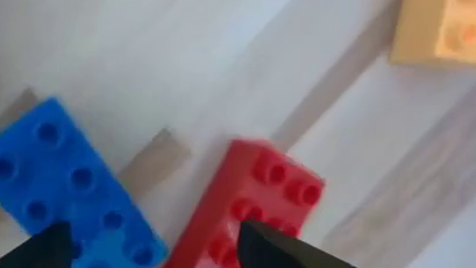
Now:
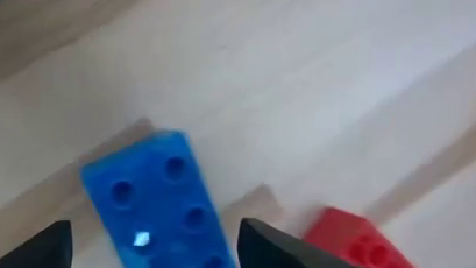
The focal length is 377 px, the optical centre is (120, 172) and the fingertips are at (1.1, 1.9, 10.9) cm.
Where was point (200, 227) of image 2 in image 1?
[91, 186]
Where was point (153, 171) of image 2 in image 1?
[31, 143]
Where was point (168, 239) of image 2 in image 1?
[61, 203]
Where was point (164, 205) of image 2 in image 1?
[50, 172]
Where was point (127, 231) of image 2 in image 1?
[22, 203]
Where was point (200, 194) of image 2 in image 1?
[85, 153]
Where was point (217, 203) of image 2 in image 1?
[112, 158]
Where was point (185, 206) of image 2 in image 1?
[69, 169]
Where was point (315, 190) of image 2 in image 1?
[219, 124]
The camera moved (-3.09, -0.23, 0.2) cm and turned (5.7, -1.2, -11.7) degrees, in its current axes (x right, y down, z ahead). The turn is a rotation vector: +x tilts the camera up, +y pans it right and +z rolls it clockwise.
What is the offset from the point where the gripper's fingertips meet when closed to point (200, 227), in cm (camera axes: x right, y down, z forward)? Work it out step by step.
In image 1: (91, 186)
Lens distortion: small
With the camera's turn undone = (91, 186) rotated by (-5.7, 1.2, 11.7) degrees = (93, 218)
Disparity in x = 93 - 200 = -107 px
Pixels from centre = 93 - 120 = -27 px
Depth = (focal length · move right - pixels from centre · move ahead) / disparity = (377 · (-3.09) - (-27) · 0.2) / (-107) = (-1164.93 - (-5.4)) / (-107) = -1159.53 / (-107) = 10.8 cm
Right of the camera = (x - centre x) · depth / focal length = (200 - 120) · 10.8 / 377 = 2.3 cm
Down from the camera = (y - centre y) · depth / focal length = (227 - 172) · 10.8 / 377 = 1.6 cm
From the fingertips = (right, down, depth) - fingertips = (2.3, 1.6, 10.8) - (1.1, 1.9, 10.9) = (1.2, -0.3, -0.1) cm
If I closed now, would that point be between the fingertips? yes
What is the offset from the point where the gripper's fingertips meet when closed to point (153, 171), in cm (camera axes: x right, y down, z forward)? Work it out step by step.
In image 1: (31, 143)
Lens distortion: small
With the camera's turn undone = (31, 143) rotated by (-5.7, 1.2, 11.7) degrees = (44, 164)
Disparity in x = 44 - 153 = -109 px
Pixels from centre = 44 - 120 = -76 px
Depth = (focal length · move right - pixels from centre · move ahead) / disparity = (377 · (-3.09) - (-76) · 0.2) / (-109) = (-1164.93 - (-15.2)) / (-109) = -1149.73 / (-109) = 10.5 cm
Right of the camera = (x - centre x) · depth / focal length = (153 - 120) · 10.5 / 377 = 0.9 cm
Down from the camera = (y - centre y) · depth / focal length = (171 - 172) · 10.5 / 377 = 0.0 cm
From the fingertips = (right, down, depth) - fingertips = (0.9, 0.0, 10.5) - (1.1, 1.9, 10.9) = (-0.2, -1.9, -0.4) cm
If I closed now, would that point be between the fingertips? no
